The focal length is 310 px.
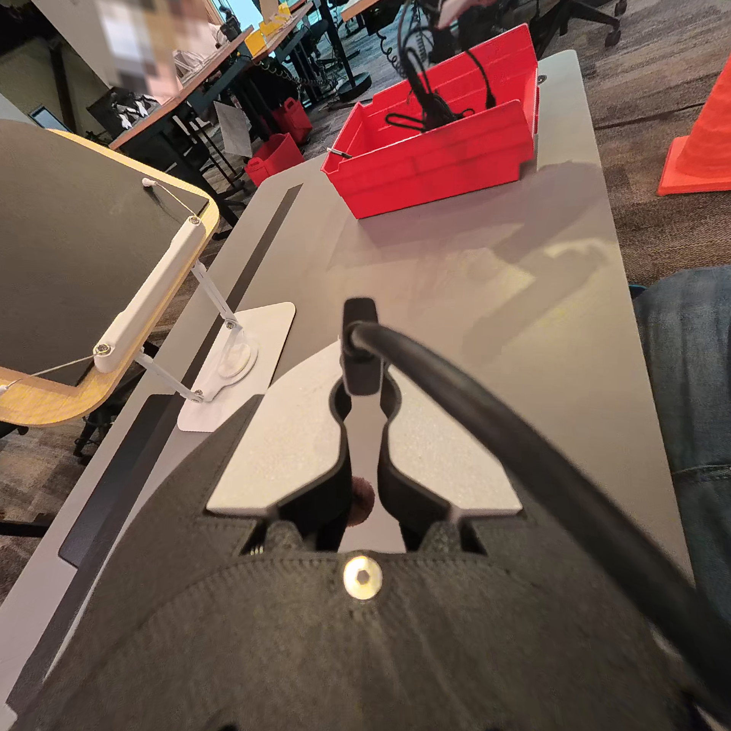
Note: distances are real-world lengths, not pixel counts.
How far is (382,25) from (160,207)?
176.9cm

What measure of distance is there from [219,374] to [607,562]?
1.668 feet

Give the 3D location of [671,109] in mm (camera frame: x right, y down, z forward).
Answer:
(1294, -1084, 1299)

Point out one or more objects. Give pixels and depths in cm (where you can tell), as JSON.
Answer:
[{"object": "grey table", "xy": [474, 296], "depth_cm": 36.0}, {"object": "slim dark hub", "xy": [359, 316]}, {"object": "red bin", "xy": [427, 166], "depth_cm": 43.6}, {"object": "white stand", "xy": [245, 356], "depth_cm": 47.5}, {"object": "orange cone", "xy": [704, 138], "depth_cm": 98.0}]

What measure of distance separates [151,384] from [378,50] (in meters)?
5.004

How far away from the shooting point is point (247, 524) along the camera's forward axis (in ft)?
0.198

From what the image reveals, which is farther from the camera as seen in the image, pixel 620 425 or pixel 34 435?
pixel 34 435

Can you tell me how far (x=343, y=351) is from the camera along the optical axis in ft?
0.295

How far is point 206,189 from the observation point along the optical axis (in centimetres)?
231.8

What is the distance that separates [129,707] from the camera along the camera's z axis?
38 millimetres

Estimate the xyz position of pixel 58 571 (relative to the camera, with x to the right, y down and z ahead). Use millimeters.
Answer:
(-423, 284, 423)

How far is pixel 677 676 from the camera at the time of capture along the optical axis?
0.482ft

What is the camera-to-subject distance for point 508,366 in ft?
0.985

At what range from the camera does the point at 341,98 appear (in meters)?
3.195

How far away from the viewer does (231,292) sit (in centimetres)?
62.5

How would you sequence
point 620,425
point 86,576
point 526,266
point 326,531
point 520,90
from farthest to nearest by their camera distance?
point 520,90
point 86,576
point 526,266
point 326,531
point 620,425

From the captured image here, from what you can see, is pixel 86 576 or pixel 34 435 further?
pixel 34 435

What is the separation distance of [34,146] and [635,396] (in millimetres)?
680
